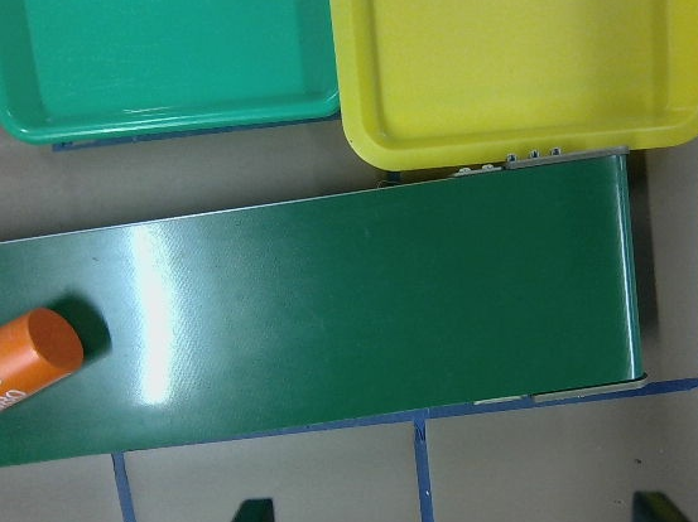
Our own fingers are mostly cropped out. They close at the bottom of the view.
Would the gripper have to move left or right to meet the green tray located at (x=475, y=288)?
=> Right, as far as I can tell.
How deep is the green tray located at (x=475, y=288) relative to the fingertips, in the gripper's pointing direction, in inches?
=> Looks like 9.2 inches.
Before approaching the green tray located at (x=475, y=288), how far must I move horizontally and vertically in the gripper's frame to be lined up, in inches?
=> The gripper should go 1.3 inches right and 1.5 inches up.
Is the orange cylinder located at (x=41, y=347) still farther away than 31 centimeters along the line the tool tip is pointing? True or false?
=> false
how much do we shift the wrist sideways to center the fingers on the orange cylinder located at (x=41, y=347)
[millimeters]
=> 242 millimeters left or so.
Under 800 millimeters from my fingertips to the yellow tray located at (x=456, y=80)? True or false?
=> true
